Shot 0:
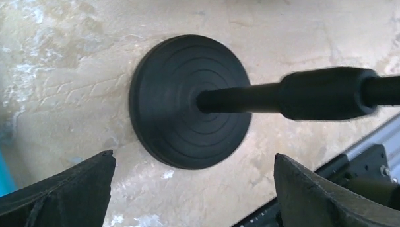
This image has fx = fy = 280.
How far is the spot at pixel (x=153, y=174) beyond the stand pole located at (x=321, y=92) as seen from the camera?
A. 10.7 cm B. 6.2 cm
A.

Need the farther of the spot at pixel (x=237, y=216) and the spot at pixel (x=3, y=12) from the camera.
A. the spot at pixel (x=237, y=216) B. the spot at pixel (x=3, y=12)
A.

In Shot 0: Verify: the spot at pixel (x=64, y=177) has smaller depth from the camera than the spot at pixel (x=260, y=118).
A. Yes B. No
A.

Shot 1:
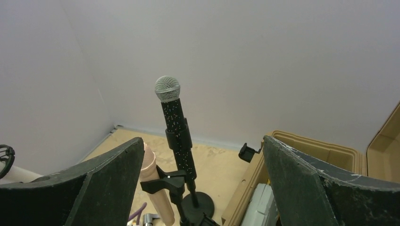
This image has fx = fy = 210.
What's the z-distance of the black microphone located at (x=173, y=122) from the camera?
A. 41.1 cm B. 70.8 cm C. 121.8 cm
A.

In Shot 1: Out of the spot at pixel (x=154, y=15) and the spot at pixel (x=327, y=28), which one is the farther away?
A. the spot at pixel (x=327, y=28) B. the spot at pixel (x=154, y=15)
B.

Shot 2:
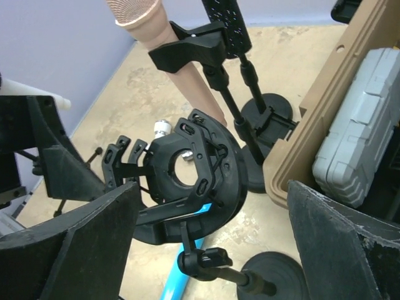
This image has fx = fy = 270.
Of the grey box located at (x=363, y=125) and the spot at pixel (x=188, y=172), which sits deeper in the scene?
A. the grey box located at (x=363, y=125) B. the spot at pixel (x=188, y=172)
B.

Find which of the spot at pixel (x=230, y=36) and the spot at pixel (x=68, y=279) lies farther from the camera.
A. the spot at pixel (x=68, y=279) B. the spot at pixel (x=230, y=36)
B.

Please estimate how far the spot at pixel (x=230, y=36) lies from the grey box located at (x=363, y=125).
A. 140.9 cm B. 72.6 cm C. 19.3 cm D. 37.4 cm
C.

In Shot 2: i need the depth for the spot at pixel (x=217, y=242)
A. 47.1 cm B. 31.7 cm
A.

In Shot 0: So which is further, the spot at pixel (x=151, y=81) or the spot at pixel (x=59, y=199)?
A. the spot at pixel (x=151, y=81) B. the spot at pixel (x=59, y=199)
A.

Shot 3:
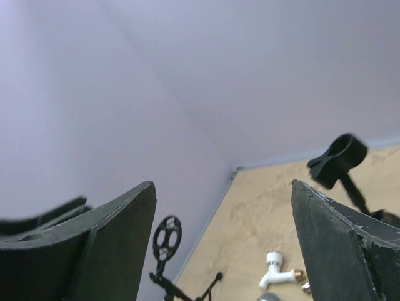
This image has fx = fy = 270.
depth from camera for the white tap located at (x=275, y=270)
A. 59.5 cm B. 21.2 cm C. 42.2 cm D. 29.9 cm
A.

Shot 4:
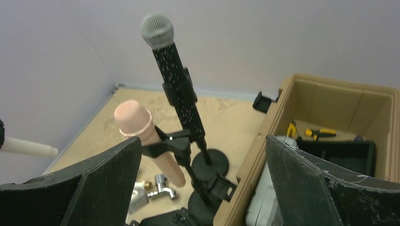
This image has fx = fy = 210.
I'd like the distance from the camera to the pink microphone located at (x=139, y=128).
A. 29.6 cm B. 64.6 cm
A.

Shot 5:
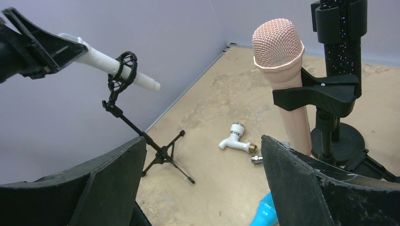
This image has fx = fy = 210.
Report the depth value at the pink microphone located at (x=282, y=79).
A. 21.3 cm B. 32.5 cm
A.

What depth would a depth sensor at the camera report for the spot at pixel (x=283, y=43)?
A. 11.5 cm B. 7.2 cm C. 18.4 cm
C.

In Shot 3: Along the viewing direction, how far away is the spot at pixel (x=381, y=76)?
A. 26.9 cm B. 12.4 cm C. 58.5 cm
C.

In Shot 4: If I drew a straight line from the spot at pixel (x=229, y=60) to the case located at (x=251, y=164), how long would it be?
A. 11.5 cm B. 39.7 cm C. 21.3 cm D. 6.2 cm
B.

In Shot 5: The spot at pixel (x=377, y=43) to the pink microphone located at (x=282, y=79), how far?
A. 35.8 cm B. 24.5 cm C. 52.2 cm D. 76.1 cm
C.

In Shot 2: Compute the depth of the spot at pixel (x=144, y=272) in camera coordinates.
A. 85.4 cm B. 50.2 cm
B.

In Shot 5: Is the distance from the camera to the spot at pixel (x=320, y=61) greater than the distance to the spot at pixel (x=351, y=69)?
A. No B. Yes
B.

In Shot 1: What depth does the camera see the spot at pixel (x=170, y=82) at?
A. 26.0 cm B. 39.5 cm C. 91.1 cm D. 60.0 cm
B.

